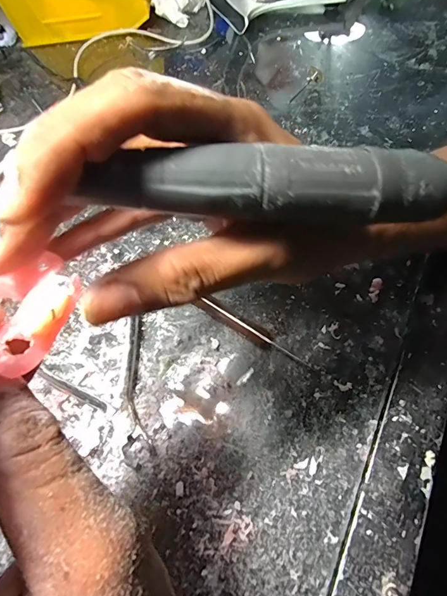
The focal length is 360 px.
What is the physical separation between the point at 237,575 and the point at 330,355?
116mm

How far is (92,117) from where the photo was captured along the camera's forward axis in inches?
3.62

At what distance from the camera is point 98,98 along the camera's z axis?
0.304ft

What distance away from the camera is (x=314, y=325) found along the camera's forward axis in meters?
0.24

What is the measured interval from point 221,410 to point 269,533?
6.3 cm

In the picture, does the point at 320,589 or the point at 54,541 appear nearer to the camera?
the point at 54,541

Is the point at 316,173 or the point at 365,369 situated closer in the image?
the point at 316,173

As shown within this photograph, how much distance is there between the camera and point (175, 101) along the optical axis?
100 millimetres

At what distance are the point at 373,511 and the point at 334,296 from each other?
11.9cm

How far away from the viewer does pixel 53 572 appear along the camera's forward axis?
0.10 metres

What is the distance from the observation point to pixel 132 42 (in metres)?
0.42

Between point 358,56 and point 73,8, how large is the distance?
35.4cm

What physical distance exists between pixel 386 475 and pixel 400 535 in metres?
0.03

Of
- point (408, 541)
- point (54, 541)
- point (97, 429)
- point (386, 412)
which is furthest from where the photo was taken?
point (97, 429)

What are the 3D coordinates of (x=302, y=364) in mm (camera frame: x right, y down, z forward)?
(52, 39, 233)

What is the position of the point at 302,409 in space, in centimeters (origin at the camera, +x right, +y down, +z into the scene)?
(5.0, 6.2, 22.4)

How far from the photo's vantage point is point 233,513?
8.28 inches

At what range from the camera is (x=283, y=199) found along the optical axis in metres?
0.11

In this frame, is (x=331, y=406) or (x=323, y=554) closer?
(x=323, y=554)

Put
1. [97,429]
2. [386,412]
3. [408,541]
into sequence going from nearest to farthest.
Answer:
[408,541] < [386,412] < [97,429]

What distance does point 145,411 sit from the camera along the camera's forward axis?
24.2cm

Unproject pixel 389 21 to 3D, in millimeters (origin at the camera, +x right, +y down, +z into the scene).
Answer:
(210, -350, 379)

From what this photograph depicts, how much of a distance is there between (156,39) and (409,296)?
44.2 centimetres
